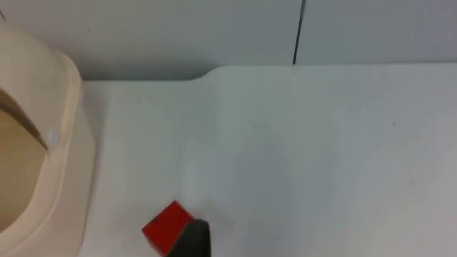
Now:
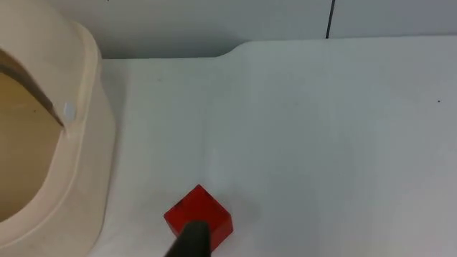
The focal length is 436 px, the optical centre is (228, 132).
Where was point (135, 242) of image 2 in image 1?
[114, 254]
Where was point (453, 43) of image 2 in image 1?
[405, 68]
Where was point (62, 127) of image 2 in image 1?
[46, 151]
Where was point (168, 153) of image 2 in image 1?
[146, 171]
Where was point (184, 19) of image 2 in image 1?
[160, 46]
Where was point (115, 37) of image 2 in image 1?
[95, 61]
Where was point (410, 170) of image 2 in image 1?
[365, 185]
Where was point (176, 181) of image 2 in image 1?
[153, 197]
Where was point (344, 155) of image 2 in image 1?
[306, 171]
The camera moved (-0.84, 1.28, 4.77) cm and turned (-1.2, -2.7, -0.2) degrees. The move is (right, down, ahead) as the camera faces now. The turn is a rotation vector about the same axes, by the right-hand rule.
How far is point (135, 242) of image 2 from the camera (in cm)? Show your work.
Match in image 1: (114, 254)
Lens distortion: small
With the camera's turn undone = (114, 254) rotated by (1.2, 2.7, 0.2) degrees = (136, 243)
Disparity in x = 136 - 135 = 1 px, too small to triangulate
Depth by eye ≈ 48.2 cm
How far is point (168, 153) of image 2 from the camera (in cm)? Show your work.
Match in image 1: (146, 171)
Lens distortion: small
With the camera's turn undone = (146, 171) rotated by (1.2, 2.7, 0.2) degrees = (167, 161)
Disparity in y = 161 - 153 = 8 px, too small to triangulate
Depth by eye ≈ 54.2 cm
